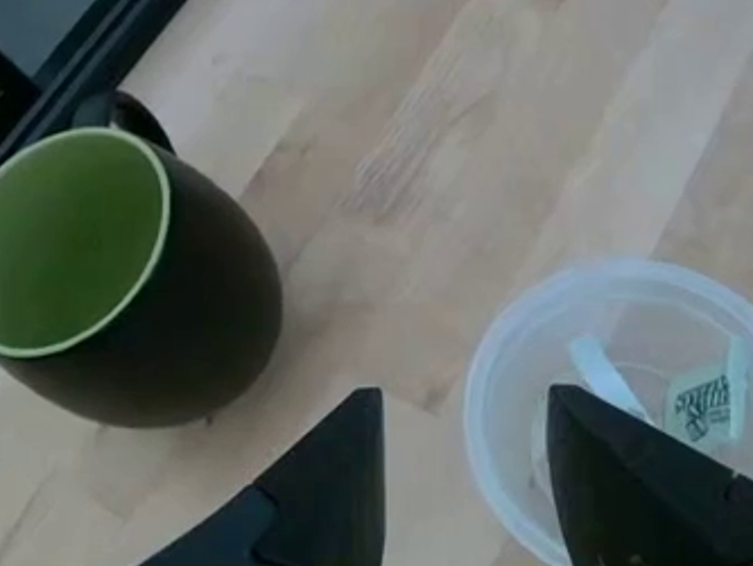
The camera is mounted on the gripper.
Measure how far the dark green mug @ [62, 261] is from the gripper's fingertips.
About 8.5 in from the dark green mug @ [62, 261].
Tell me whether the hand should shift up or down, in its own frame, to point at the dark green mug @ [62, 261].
In the gripper's own frame, pointing straight at the dark green mug @ [62, 261] requires the gripper to move down.
